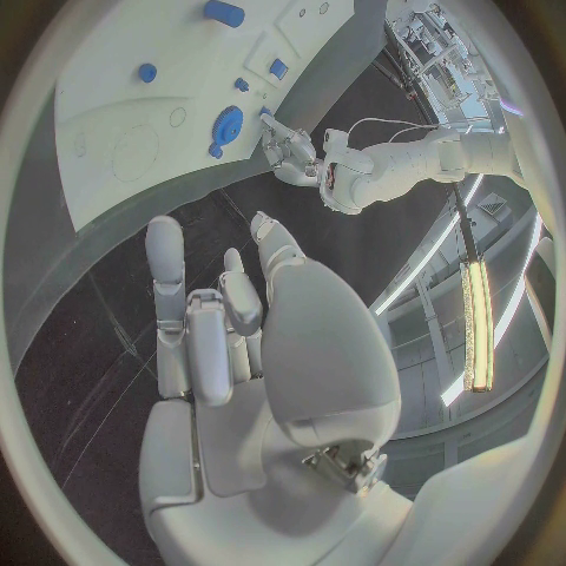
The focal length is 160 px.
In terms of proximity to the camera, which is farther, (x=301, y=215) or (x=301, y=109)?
(x=301, y=215)

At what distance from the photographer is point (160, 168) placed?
167mm

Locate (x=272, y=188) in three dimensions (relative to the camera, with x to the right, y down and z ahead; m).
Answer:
(-0.027, -0.485, 0.944)

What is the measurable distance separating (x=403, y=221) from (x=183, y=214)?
1.456 metres

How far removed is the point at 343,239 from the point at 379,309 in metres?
1.503

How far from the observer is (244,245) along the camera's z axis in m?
0.929

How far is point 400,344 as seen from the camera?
2.151 m

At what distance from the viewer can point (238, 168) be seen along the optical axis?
14.74 inches

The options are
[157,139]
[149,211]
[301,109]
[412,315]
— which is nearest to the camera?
[157,139]

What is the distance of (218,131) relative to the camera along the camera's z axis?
0.650ft

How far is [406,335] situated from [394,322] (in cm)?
28.8

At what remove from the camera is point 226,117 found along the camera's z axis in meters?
0.188

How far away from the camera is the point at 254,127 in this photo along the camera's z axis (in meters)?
0.283

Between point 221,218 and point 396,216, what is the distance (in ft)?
3.963

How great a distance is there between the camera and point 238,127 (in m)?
0.219

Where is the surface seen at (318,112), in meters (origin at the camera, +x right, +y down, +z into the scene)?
(0.160, -0.524, 0.463)

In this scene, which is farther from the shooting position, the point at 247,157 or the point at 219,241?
the point at 219,241
